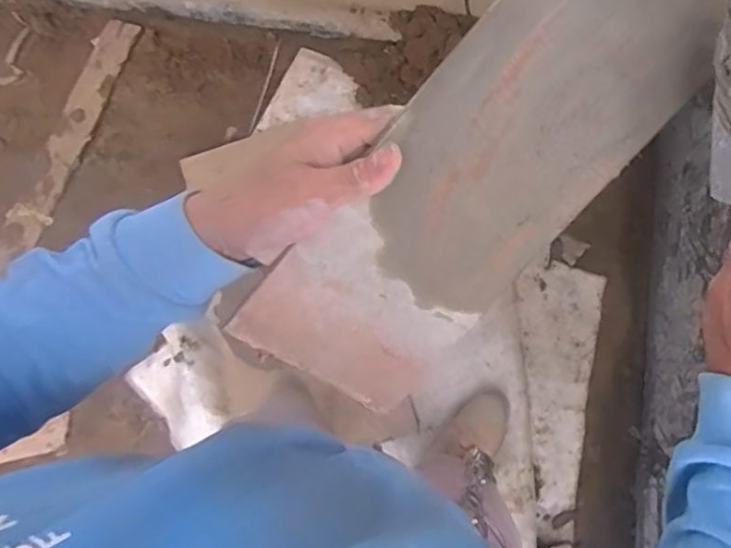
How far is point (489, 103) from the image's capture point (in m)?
0.318

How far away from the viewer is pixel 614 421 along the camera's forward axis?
1380 mm

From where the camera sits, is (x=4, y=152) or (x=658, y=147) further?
(x=4, y=152)

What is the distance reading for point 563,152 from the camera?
1.076 feet

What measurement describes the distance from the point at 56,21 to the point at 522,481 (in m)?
1.790

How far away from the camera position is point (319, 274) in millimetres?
377

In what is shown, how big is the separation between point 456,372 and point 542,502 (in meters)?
0.339

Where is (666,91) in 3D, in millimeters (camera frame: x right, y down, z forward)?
(179, -107, 311)

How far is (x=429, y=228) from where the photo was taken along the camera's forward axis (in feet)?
1.174

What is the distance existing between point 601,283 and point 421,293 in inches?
45.28

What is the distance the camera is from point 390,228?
0.359 m

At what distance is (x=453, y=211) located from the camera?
35.2 cm

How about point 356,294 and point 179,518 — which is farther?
point 356,294

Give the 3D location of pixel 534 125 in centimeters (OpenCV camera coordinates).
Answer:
(9.9, -8.6, 32.2)

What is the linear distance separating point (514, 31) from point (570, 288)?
117.5cm

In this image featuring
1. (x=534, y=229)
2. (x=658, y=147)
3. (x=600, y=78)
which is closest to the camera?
(x=600, y=78)

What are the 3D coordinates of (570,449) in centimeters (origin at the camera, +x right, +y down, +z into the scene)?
(47.7, 39.9, 135.3)

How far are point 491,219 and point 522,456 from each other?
1.097 m

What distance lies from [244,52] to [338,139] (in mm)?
1523

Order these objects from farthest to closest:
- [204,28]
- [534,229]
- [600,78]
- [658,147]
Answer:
[204,28] > [658,147] > [534,229] > [600,78]

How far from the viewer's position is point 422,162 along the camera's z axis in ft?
1.104

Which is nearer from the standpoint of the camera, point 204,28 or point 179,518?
point 179,518

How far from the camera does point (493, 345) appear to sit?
138.6cm
